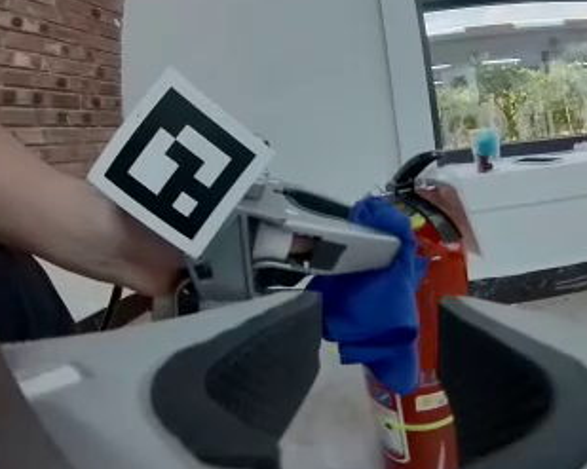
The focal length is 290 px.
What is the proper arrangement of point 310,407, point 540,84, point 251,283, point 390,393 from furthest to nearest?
point 540,84, point 310,407, point 390,393, point 251,283

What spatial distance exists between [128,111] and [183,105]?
1.20 m

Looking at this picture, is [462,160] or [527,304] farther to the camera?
[462,160]

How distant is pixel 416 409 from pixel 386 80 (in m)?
0.71

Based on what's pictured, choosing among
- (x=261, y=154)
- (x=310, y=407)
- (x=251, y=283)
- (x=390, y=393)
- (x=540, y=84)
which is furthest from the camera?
(x=540, y=84)

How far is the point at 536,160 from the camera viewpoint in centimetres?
61.8

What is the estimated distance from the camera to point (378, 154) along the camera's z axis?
0.72 m

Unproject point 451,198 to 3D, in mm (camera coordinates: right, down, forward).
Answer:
(150, -29, 247)

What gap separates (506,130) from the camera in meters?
0.81

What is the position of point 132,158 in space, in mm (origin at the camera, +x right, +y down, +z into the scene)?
(-75, -30, 126)

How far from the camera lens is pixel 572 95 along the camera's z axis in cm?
66.0

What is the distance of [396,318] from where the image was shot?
193 mm

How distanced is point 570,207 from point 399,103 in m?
0.55

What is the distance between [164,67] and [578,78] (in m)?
1.60

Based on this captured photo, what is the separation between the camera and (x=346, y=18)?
0.63 m

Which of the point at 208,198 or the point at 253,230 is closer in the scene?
the point at 208,198

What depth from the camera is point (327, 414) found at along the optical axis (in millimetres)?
573

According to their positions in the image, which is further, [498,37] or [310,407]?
[498,37]

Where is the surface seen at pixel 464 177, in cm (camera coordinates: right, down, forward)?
(42.8, -12.9, 62.8)

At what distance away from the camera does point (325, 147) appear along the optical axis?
0.77 meters

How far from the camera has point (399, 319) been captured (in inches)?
7.56

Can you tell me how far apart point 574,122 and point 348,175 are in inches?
36.78

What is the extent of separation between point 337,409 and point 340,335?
0.47 metres
